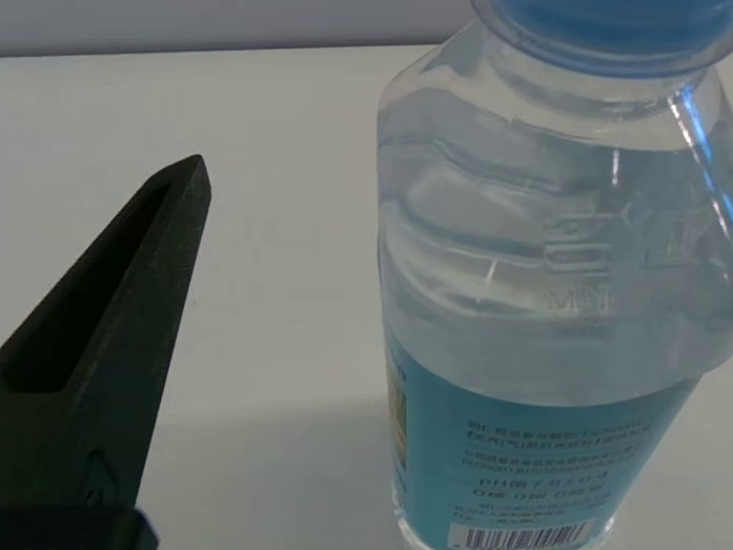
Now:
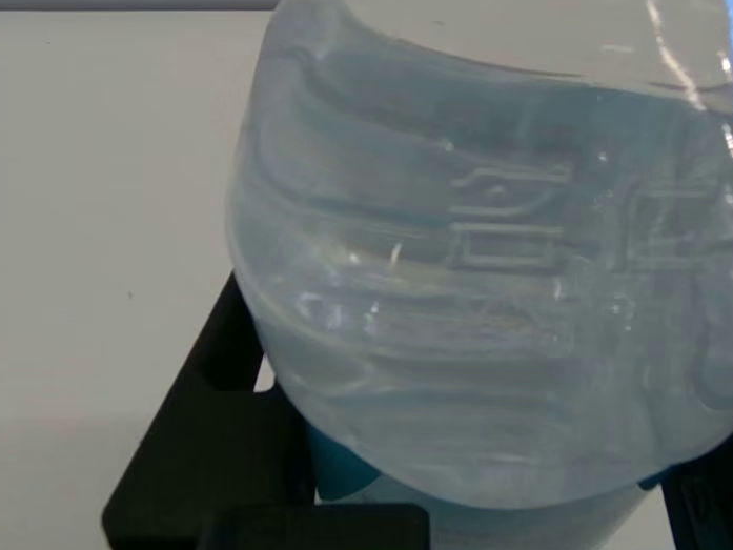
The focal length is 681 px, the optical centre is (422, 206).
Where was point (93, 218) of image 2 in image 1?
hidden
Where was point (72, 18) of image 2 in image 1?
[125, 62]
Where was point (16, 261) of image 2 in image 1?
hidden
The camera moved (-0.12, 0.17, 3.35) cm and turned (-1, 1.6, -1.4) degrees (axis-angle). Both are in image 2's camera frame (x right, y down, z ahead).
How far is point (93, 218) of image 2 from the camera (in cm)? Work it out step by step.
Same point in image 1: hidden, so can't triangulate
Depth ≈ 21.9 cm
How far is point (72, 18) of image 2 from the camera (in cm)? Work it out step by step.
Same point in image 1: (125, 62)
Lens distortion: small
Without the rotation = (125, 62) rotated by (1, -1.6, 1.4) degrees = (105, 40)
Shift in x = 105 − 72 = 33 px
Pixels from centre = 105 − 422 = -317 px
Depth = (focal length × move right − pixels from centre × move ahead) / shift = (681 × (-0.12) − (-317) × 3.35) / 33 = (-81.72 − (-1061.95)) / 33 = 980.23 / 33 = 29.7 cm
